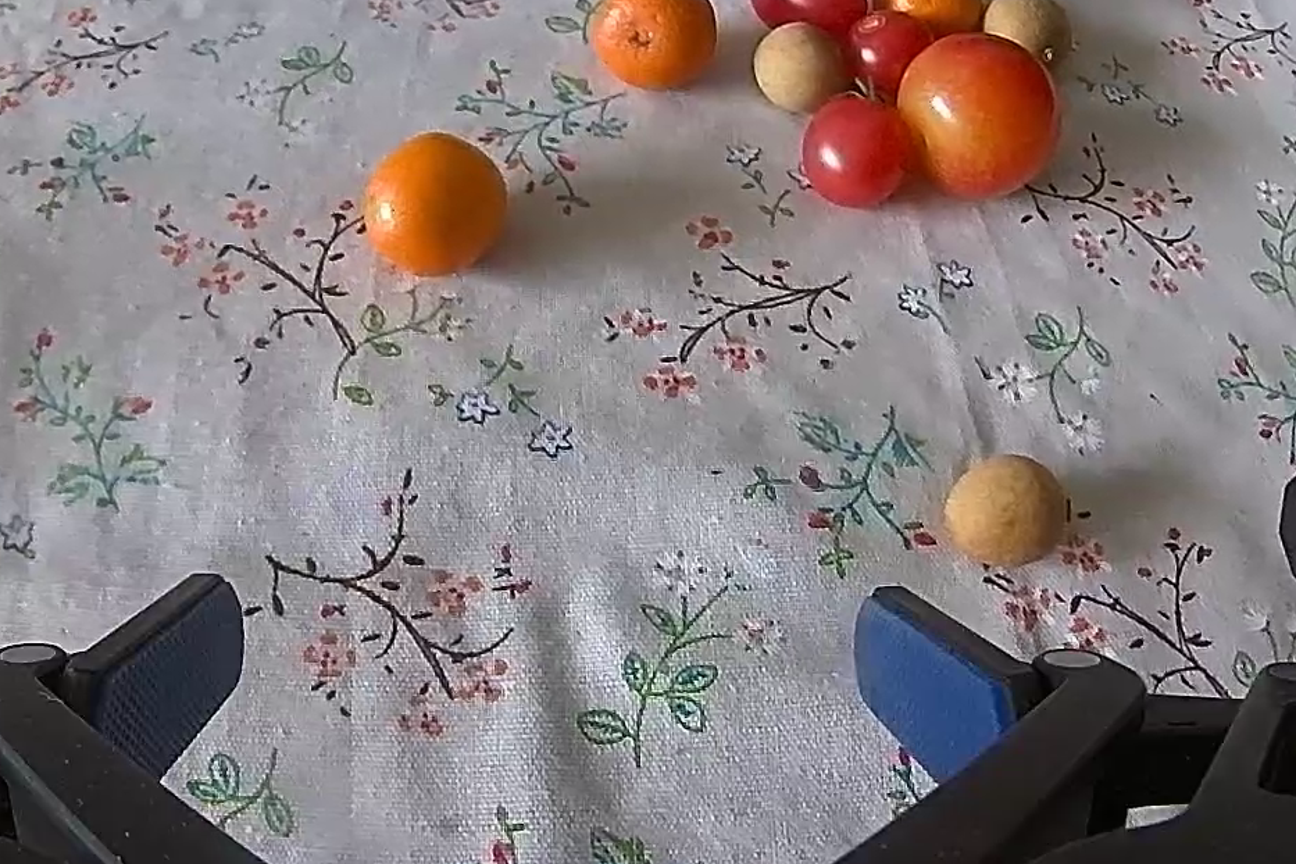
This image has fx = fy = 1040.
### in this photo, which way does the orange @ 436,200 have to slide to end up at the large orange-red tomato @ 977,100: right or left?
Right.

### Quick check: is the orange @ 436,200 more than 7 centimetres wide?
No.

